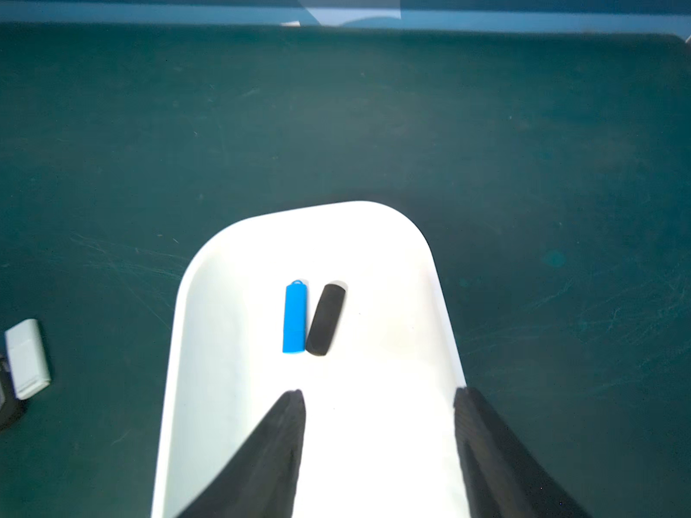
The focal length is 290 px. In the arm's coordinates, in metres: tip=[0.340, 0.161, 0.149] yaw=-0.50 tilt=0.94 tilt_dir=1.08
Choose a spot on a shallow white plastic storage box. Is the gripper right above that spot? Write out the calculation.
Shallow white plastic storage box: at (210, 314)
Where the gripper would land: (375, 412)
Gap right in the image ≈ -0.118 m
Gap up in the image ≈ 0.057 m
Image right, in the arm's axes = (cos(yaw), sin(yaw)) = (cos(-0.50), sin(-0.50)) = (0.878, -0.479)
Image up, in the arm's axes = (-sin(yaw), cos(yaw)) = (0.479, 0.878)
Move = gap right × image right + gap up × image up = -0.118 × (0.878, -0.479) + 0.057 × (0.479, 0.878) = (-0.076, 0.107) m
Target = tip + move = (0.340, 0.161) + (-0.076, 0.107) = (0.264, 0.268) m
Distance to move = √((-0.076)² + 0.107²) = 0.131 m
Lined up (within 0.02 m)? 0.131 ≥ 0.02, so no
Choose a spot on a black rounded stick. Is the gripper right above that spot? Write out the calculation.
Black rounded stick: at (326, 320)
Where the gripper would land: (375, 412)
Gap right in the image ≈ -0.040 m
Gap up in the image ≈ 0.063 m
Image right, in the arm's axes = (cos(yaw), sin(yaw)) = (cos(-0.50), sin(-0.50)) = (0.878, -0.479)
Image up, in the arm's axes = (-sin(yaw), cos(yaw)) = (0.479, 0.878)
Move = gap right × image right + gap up × image up = -0.040 × (0.878, -0.479) + 0.063 × (0.479, 0.878) = (-0.005, 0.074) m
Target = tip + move = (0.340, 0.161) + (-0.005, 0.074) = (0.335, 0.235) m
Distance to move = √((-0.005)² + 0.074²) = 0.074 m
Lined up (within 0.02 m)? 0.074 ≥ 0.02, so no
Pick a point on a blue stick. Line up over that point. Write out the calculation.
Blue stick: at (294, 318)
Where the gripper would land: (375, 412)
Gap right in the image ≈ -0.066 m
Gap up in the image ≈ 0.063 m
Image right, in the arm's axes = (cos(yaw), sin(yaw)) = (cos(-0.50), sin(-0.50)) = (0.878, -0.479)
Image up, in the arm's axes = (-sin(yaw), cos(yaw)) = (0.479, 0.878)
Move = gap right × image right + gap up × image up = -0.066 × (0.878, -0.479) + 0.063 × (0.479, 0.878) = (-0.028, 0.087) m
Target = tip + move = (0.340, 0.161) + (-0.028, 0.087) = (0.312, 0.248) m
Distance to move = √((-0.028)² + 0.087²) = 0.091 m
Lined up already (within 0.02 m)? 0.091 ≥ 0.02, so no
